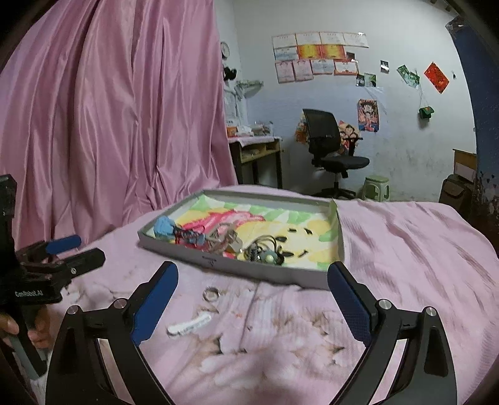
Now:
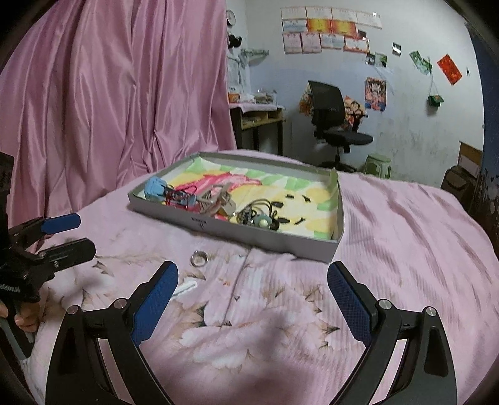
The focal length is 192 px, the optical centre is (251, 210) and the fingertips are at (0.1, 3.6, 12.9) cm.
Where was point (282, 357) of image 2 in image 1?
[294, 376]
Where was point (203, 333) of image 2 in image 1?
[221, 360]
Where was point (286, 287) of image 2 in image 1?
[294, 315]
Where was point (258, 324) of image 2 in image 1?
[271, 349]
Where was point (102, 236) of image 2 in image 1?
[114, 272]
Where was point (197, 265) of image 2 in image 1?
[210, 300]
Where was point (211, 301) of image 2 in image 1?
[226, 332]
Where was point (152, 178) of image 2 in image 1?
[161, 217]
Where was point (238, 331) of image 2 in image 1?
[253, 356]
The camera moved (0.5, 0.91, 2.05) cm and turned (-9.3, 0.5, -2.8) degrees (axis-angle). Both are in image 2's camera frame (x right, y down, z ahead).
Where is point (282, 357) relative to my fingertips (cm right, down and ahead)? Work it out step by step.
In image 1: (294, 376)
Lens distortion: too large to triangulate
Depth ~ 11.3 cm
Right of the camera ~ 2.4 cm
Down from the camera ~ 11.3 cm
From the fingertips = (right, down, depth) - fingertips = (2.4, 11.3, 11.3) - (0.1, 3.6, 12.9) = (2.3, 7.7, -1.6) cm
Would the fingertips close on that exact spot? no
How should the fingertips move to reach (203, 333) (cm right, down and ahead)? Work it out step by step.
In image 1: (221, 360)
Lens distortion: too large to triangulate
Depth ~ 13.4 cm
Right of the camera ~ -4.0 cm
Down from the camera ~ 10.4 cm
From the fingertips = (right, down, depth) - fingertips = (-4.0, 10.4, 13.4) - (0.1, 3.6, 12.9) = (-4.1, 6.8, 0.5) cm
Would the fingertips close on that exact spot? no
